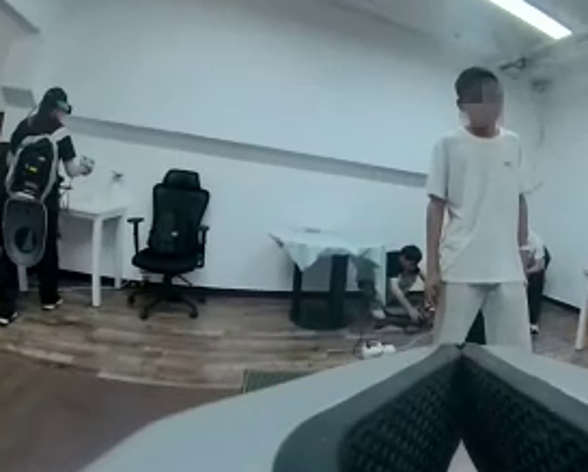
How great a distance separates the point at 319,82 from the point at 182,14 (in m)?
1.61

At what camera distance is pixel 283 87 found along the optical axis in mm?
3333

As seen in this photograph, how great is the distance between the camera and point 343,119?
134.73 inches

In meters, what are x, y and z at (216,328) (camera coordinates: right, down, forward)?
(-0.645, 0.739, 2.874)

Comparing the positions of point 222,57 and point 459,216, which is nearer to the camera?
point 459,216

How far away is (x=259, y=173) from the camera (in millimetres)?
3490

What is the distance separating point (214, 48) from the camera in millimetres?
3222

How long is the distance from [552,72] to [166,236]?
5017 millimetres

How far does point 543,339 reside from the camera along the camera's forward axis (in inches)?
95.53

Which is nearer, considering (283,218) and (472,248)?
(472,248)

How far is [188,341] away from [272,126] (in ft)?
6.85

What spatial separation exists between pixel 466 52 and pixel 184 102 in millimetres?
3332

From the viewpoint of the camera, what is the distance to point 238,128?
3.38m

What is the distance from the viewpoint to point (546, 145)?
11.138 feet

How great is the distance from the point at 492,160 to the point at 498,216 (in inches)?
9.91

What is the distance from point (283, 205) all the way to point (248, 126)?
87.1cm

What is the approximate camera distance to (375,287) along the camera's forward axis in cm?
298.9

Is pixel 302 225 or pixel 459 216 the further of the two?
pixel 302 225

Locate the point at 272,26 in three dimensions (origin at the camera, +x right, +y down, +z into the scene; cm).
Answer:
(-38.6, -212.7, 321.1)

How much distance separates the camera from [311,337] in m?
2.81

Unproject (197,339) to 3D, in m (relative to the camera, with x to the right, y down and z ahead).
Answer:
(-0.750, 0.765, 2.665)
